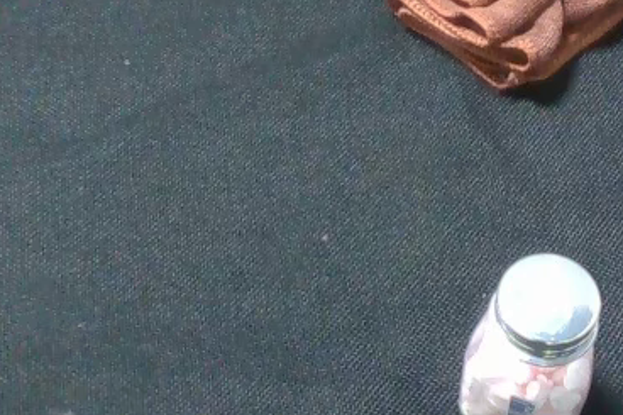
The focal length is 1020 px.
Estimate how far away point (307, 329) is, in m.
0.393
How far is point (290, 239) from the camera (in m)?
0.415
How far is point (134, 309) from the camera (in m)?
0.397
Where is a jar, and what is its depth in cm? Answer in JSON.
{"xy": [529, 363], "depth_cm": 30.9}
